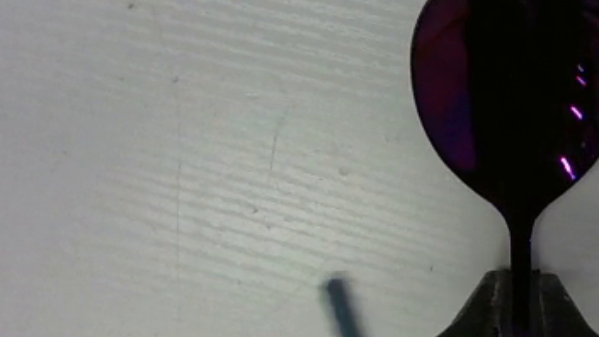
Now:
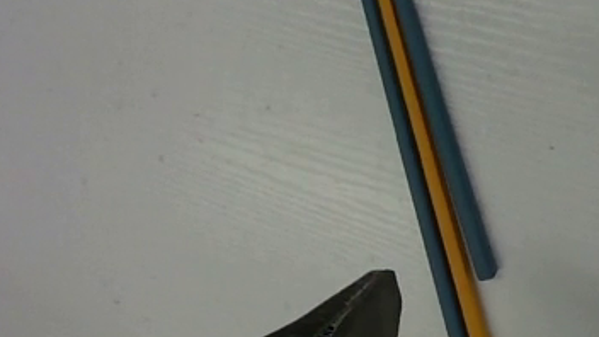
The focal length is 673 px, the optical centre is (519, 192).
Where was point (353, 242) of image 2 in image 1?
out of view
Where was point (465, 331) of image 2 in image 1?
out of view
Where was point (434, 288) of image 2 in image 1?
out of view
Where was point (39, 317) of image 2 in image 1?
out of view
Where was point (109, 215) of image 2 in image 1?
out of view
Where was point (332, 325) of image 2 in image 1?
on the gripper
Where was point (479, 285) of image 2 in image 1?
out of view
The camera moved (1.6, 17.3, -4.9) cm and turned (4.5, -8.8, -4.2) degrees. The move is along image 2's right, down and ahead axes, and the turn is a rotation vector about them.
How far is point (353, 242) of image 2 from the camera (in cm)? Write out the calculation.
In image 1: out of view, so can't triangulate
Depth ≈ 25.6 cm
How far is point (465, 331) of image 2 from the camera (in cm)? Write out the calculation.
In image 1: out of view, so can't triangulate
Depth ≈ 25.8 cm
